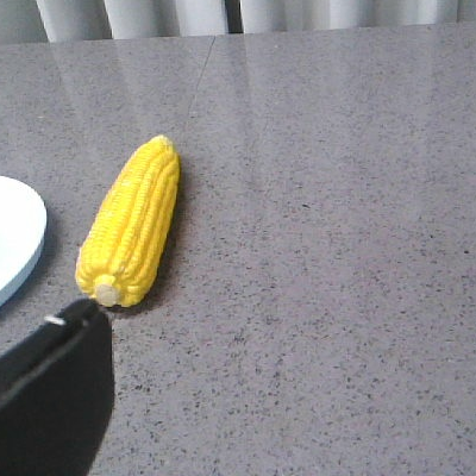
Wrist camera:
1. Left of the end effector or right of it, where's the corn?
Compared with the jaws, the corn is off to the left.
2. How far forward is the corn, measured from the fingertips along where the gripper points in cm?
The remaining forward travel before the fingers are even with the corn is 23.1 centimetres.
